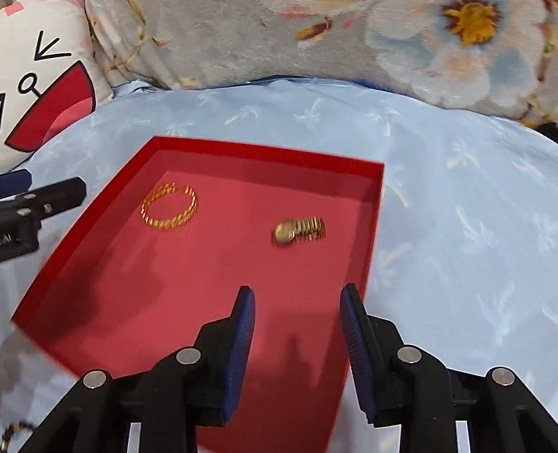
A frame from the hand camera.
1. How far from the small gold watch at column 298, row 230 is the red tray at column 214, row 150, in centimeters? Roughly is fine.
12 centimeters
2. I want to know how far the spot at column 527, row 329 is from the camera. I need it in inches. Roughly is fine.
7 inches
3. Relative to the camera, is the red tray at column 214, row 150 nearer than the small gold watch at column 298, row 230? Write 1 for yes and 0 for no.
0
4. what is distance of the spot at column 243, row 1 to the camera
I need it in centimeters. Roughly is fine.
34 centimeters
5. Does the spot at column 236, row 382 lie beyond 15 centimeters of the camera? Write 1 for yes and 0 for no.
0
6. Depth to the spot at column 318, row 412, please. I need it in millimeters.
176 millimeters
